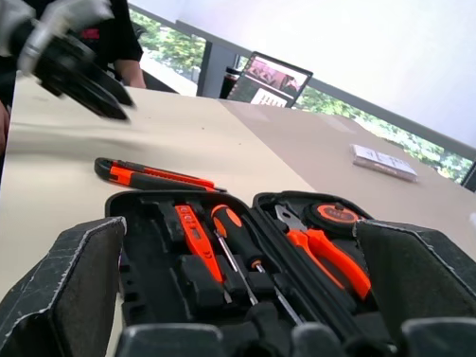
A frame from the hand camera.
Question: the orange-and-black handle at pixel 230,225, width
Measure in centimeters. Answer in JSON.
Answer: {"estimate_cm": 2.2}

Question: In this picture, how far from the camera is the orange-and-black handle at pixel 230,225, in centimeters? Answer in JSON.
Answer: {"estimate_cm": 34.1}

